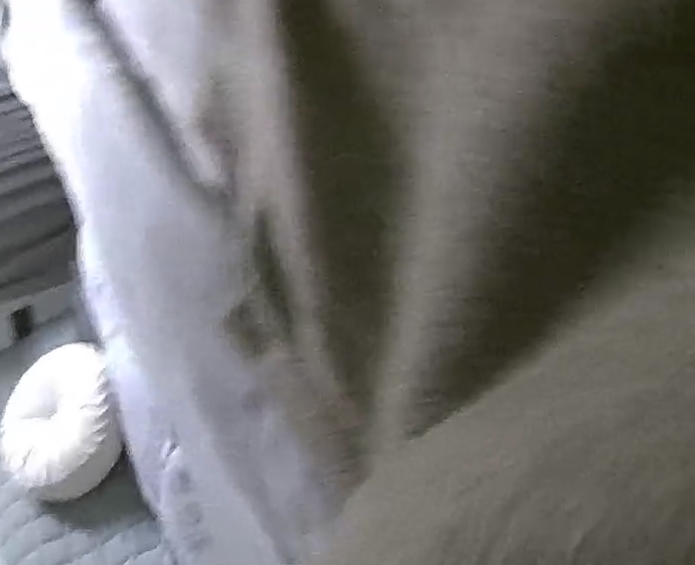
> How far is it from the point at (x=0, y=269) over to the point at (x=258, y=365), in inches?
82.3 in
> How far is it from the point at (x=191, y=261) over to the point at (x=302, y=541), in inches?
6.3 in
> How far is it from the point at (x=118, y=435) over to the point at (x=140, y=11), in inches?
42.5 in
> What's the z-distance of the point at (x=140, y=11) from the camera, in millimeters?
361 mm
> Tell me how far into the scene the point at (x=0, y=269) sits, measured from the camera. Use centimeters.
199.8 cm
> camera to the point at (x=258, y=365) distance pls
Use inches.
11.3 in
